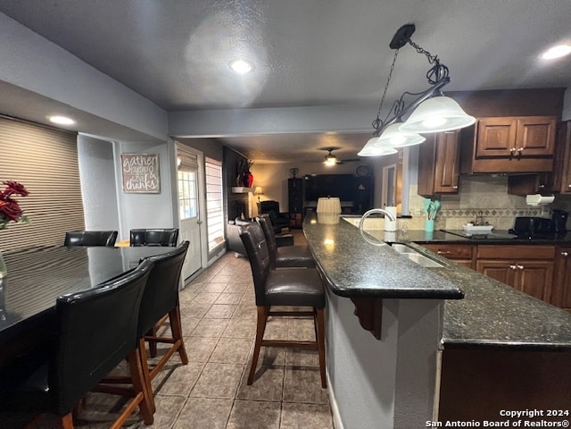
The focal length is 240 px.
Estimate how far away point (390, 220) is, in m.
2.705
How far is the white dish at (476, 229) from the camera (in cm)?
265.6
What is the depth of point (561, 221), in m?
2.572
